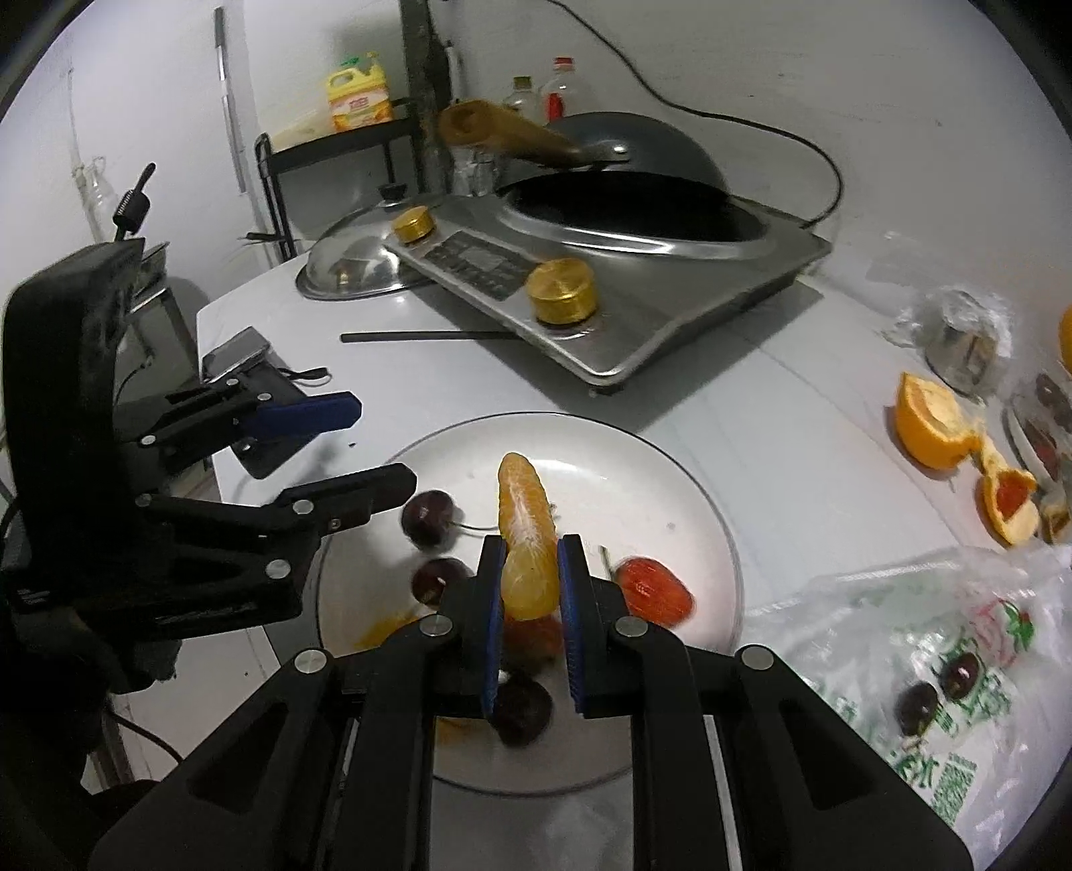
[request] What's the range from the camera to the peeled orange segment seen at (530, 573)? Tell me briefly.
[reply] The peeled orange segment seen at (530, 573) sits about 0.109 meters away.
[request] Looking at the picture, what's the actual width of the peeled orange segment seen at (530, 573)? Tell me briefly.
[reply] Approximately 0.016 meters.
